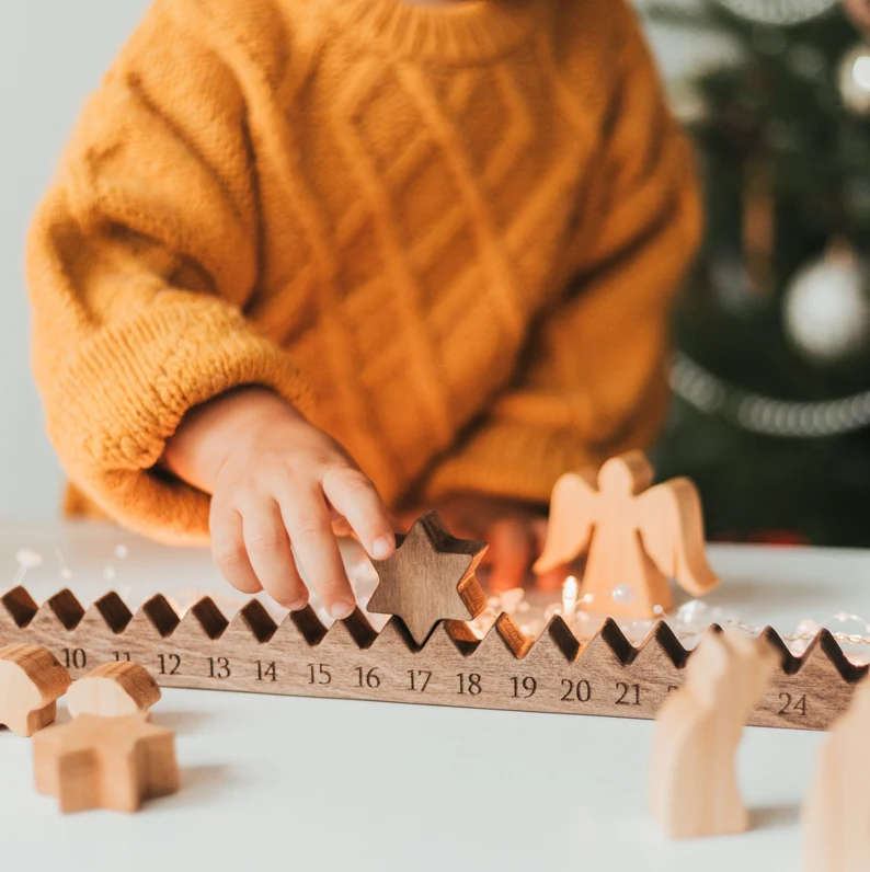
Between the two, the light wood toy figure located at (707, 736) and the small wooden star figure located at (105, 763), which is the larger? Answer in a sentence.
Comparing the light wood toy figure located at (707, 736) and the small wooden star figure located at (105, 763), the one that measures more along its longest axis is the light wood toy figure.

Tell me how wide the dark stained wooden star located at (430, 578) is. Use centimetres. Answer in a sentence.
The real width of the dark stained wooden star located at (430, 578) is roughly 4 centimeters.

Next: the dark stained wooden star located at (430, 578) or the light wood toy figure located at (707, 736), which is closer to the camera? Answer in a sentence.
Between the dark stained wooden star located at (430, 578) and the light wood toy figure located at (707, 736), the one more in the foreground is the light wood toy figure.

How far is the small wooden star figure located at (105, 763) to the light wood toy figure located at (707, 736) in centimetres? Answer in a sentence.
Between the small wooden star figure located at (105, 763) and the light wood toy figure located at (707, 736), the distance is 21 centimeters.

